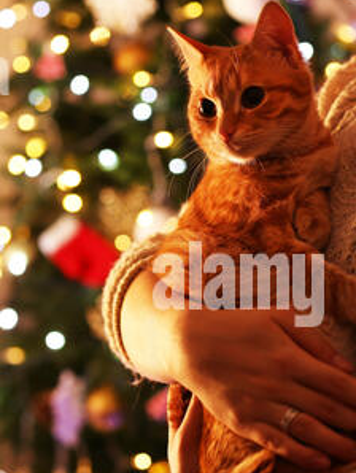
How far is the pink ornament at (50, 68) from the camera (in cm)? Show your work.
Edges: (49, 52), (49, 82)
Physical span ≈ 9.9 cm
Span in pixels = 82 - 52 = 30 px
Focal length ≈ 720 px
Depth = focal length * physical span / span in pixels = 720 * 9.9 / 30 = 237.6 cm
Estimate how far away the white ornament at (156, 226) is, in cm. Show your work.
Edges: (133, 232), (176, 216)
Physical span ≈ 14.1 cm
Span in pixels = sqrt((176 - 133)^2 + (232 - 216)^2) = 46 px
Depth = focal length * physical span / span in pixels = 720 * 14.1 / 46 = 220.7 cm
